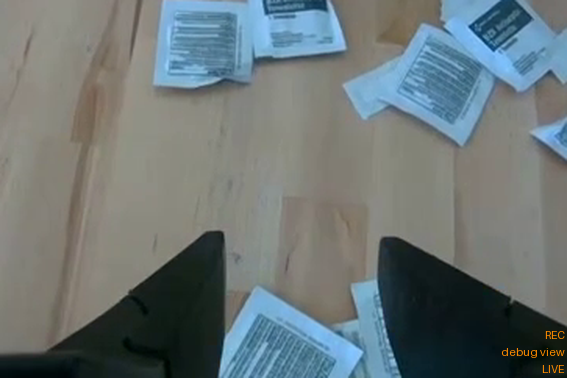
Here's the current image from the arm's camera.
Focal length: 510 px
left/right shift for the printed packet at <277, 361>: Left by 4 mm
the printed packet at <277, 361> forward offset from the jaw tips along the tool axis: 89 mm
